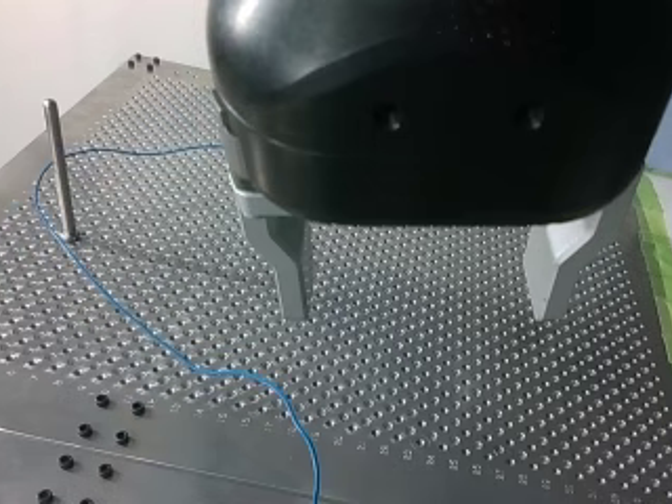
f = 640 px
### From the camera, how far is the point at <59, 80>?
Maybe 166.4 cm.

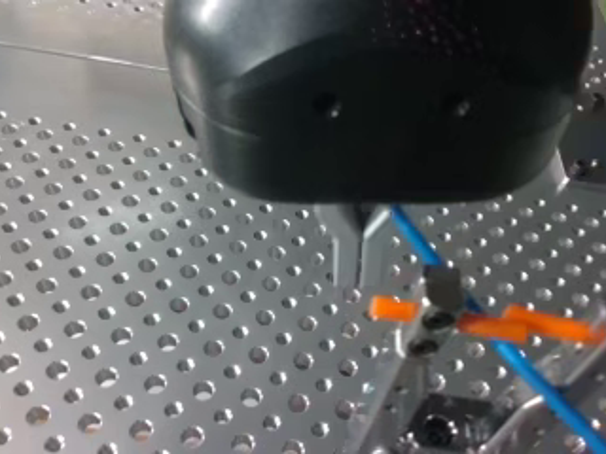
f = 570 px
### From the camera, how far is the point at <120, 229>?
Maybe 29.5 cm.

